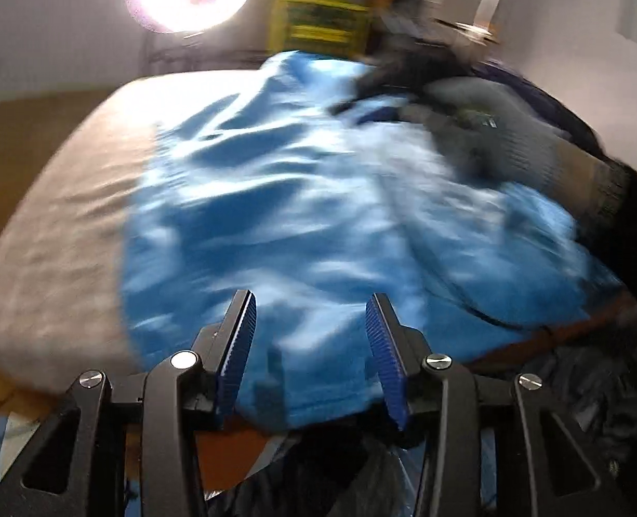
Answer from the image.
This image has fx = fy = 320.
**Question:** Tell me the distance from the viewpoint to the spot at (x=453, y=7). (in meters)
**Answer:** Approximately 1.034m.

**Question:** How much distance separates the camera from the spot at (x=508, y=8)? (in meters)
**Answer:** Approximately 1.117m.

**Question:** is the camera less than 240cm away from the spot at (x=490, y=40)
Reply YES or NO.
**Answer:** YES.

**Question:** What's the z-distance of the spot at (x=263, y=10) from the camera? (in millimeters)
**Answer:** Approximately 919mm.

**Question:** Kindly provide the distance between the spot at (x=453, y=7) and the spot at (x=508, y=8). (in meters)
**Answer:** Approximately 0.500m.

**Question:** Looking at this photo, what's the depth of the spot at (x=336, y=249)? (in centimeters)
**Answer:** Approximately 24.6cm.

